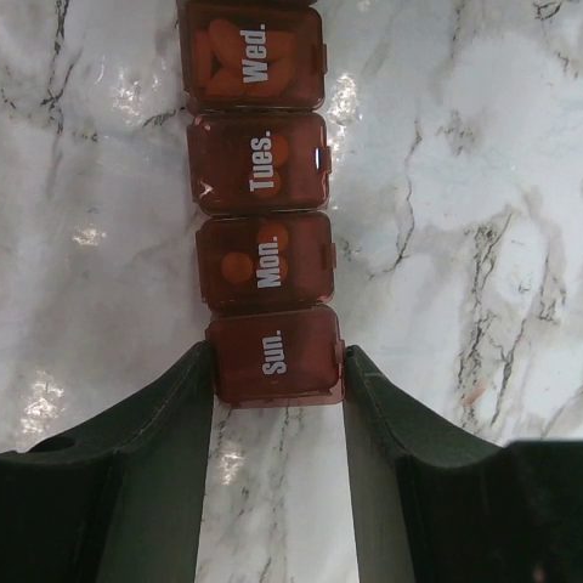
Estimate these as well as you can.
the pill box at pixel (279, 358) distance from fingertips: 0.3 inches.
